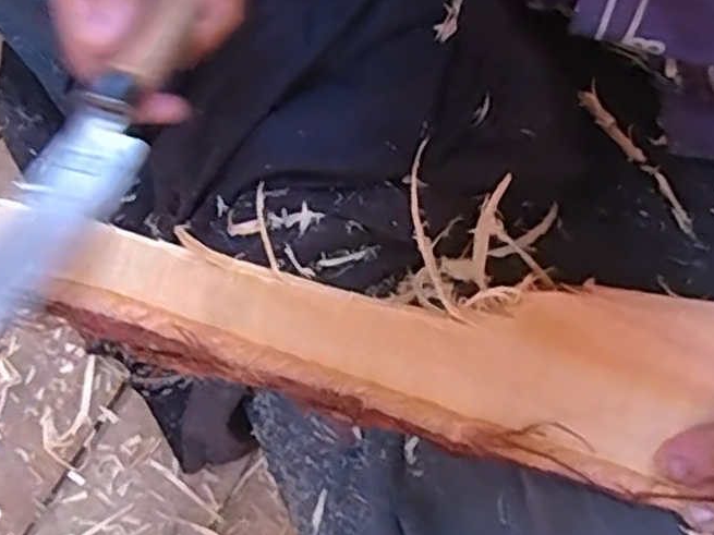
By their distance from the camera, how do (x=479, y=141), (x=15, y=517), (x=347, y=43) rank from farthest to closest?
(x=15, y=517), (x=347, y=43), (x=479, y=141)

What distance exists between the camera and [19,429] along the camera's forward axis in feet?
1.610

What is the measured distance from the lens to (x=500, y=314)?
25.9 centimetres

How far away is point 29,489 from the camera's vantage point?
1.594 feet

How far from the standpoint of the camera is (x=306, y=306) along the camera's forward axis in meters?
0.249

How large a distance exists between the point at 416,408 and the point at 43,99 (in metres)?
0.386

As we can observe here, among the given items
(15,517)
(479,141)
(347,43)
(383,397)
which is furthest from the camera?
(15,517)

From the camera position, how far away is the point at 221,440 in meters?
0.409

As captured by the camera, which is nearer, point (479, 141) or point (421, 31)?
point (479, 141)

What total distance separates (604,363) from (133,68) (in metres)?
0.188

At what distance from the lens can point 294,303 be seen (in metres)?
0.248

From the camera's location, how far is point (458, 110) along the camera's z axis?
31.7 centimetres

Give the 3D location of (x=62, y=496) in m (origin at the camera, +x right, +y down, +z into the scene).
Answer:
(-0.183, 0.138, 0.485)

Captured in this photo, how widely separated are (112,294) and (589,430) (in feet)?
0.548

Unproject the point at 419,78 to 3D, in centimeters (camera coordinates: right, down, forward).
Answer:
(2.7, -8.4, 33.1)

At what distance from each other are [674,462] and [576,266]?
76 millimetres

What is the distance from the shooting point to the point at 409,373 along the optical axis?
265 millimetres

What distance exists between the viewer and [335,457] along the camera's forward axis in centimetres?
30.7

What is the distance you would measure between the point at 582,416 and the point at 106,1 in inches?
8.54

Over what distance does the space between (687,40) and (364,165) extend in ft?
0.457

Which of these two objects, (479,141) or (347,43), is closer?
(479,141)

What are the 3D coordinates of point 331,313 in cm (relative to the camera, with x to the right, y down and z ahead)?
(-0.9, 1.4, 25.2)
